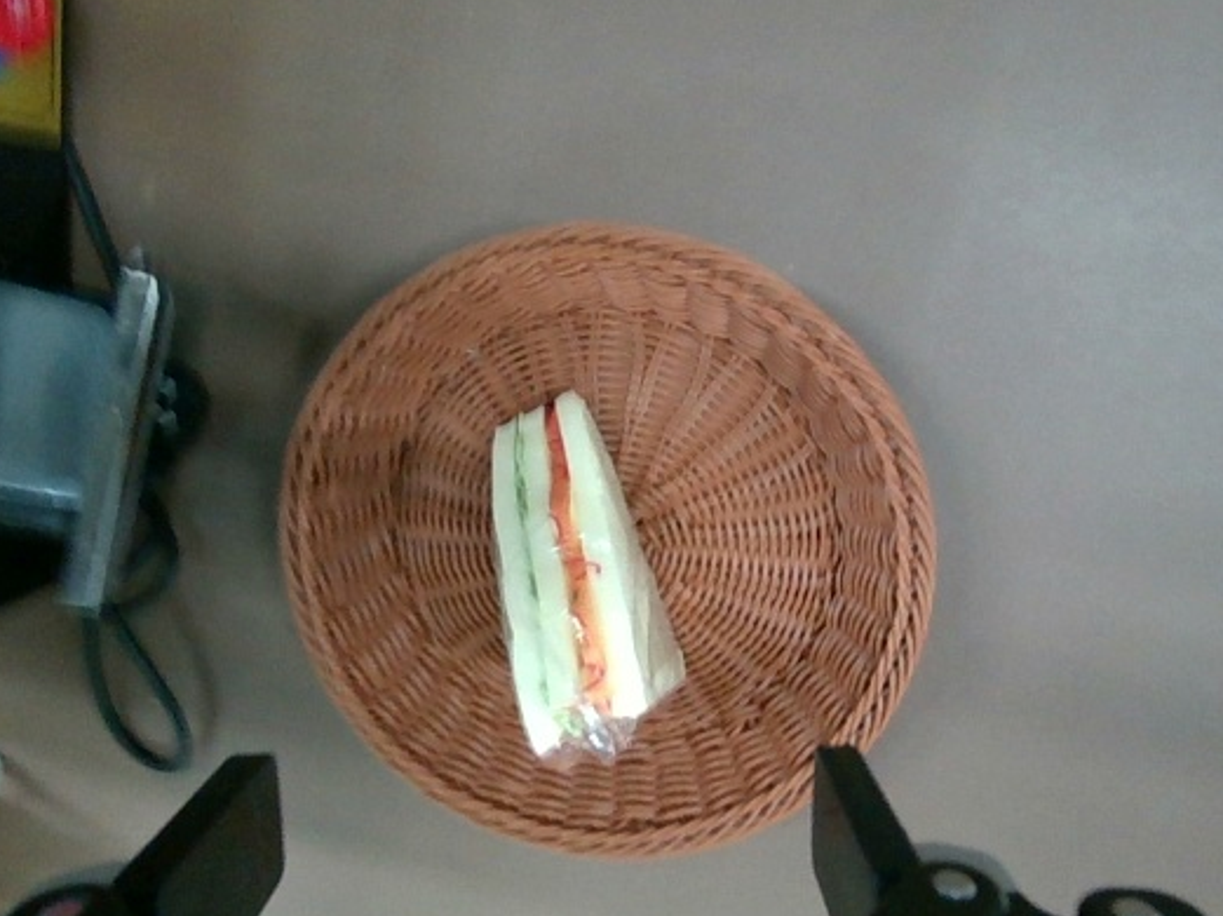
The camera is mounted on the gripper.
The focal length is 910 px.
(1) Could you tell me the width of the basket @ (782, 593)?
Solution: around 0.289 m
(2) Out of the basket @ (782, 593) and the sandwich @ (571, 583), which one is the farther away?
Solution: the basket
